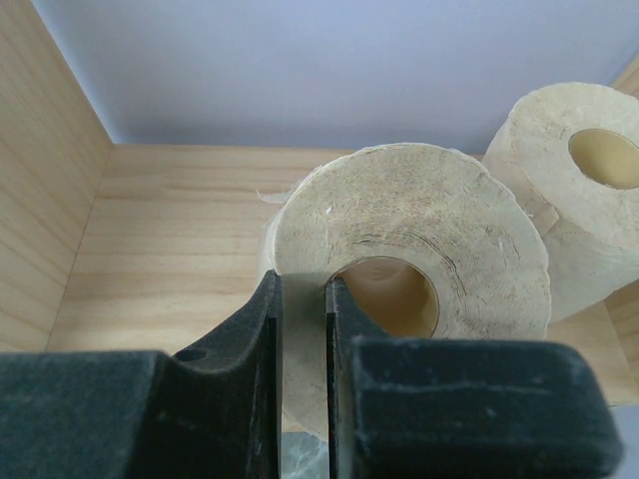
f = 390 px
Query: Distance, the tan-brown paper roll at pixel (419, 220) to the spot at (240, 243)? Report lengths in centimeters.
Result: 17.6
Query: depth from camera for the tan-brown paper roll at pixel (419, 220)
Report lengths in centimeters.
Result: 13.4
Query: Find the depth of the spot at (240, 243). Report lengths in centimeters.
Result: 28.2
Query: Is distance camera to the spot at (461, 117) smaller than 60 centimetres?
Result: Yes
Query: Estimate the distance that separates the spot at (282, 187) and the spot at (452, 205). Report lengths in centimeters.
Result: 19.5
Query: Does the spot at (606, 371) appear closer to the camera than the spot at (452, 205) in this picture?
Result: No
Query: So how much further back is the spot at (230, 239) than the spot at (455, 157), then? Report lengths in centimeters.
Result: 15.7
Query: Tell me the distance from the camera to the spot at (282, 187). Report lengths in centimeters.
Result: 30.9
